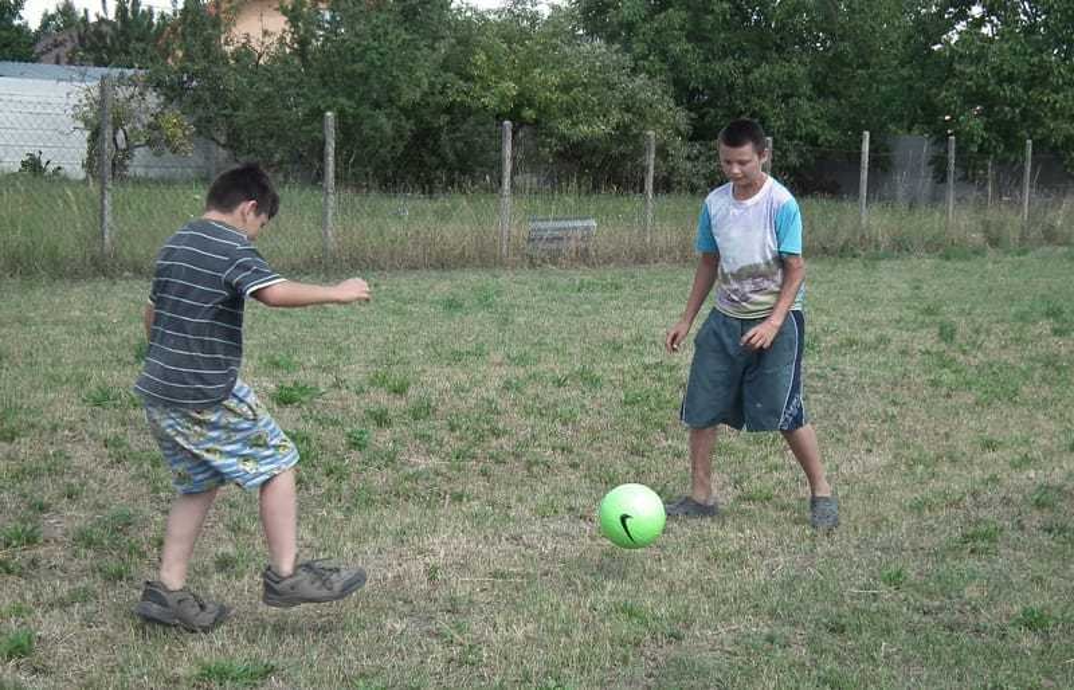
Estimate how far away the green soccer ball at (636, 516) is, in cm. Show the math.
Edges: (598, 516), (667, 516)
True size ≈ 27.8 cm
Size in the image = 667 - 598 = 69 px
Focal length ≈ 1180 px
Depth = focal length * true size / size in the image = 1180 * 27.8 / 69 = 475.4 cm
